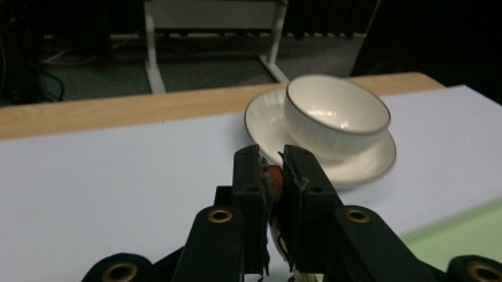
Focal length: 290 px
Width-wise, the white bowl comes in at 11 cm.
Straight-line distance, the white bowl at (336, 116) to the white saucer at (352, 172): 8 cm.
